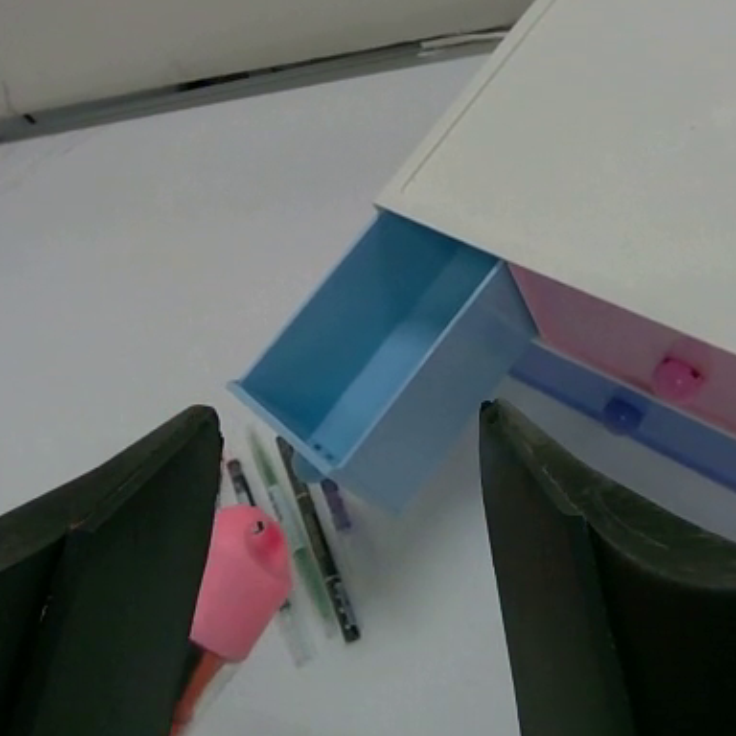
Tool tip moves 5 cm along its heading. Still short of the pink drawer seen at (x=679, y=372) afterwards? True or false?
true
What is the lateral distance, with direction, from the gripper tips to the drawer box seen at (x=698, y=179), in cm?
right: 13 cm
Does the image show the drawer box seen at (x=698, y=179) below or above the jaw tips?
above
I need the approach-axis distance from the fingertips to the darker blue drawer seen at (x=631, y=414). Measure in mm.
about 129 mm
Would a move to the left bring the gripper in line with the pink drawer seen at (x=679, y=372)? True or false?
false
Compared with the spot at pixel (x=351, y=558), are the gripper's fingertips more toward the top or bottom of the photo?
top
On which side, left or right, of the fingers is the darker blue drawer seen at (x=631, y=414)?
right
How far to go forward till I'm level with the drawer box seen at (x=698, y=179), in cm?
about 15 cm
